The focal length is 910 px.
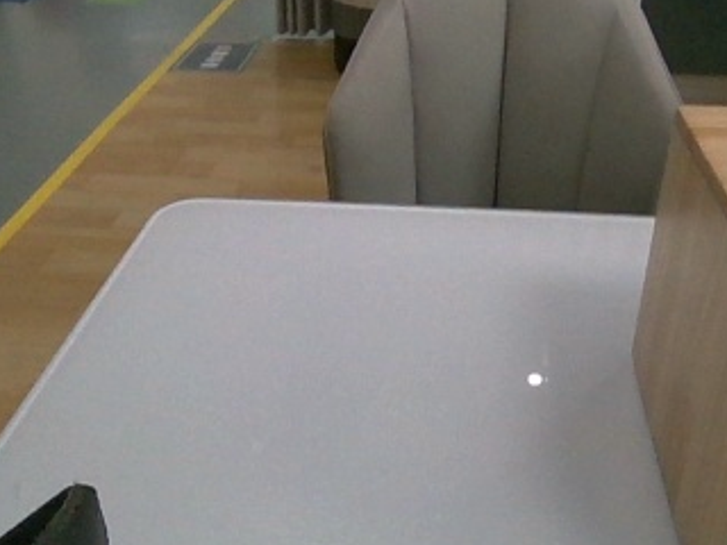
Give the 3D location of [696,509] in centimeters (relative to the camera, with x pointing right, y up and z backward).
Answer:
(19.2, -13.7, -51.1)

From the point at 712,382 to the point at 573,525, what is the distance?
0.135 m

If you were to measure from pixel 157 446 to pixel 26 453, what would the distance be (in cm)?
9.1

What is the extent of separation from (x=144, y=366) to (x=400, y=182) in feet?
1.593

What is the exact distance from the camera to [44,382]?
701 millimetres

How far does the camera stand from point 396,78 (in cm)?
105.7

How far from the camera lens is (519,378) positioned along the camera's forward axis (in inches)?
27.68

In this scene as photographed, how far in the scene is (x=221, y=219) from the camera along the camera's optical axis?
3.115 ft

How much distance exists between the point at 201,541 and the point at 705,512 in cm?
30.0

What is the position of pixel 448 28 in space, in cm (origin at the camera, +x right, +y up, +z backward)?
(9.8, 27.8, -105.6)

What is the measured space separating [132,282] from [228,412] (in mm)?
220

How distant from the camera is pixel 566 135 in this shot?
1.080m

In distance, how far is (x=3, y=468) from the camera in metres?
0.614

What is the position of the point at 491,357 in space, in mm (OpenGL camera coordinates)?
(103, -69, -726)

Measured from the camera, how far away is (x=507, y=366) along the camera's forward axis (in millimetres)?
716

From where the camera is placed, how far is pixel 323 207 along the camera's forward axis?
97.8 cm

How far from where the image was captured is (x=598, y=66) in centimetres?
104.5
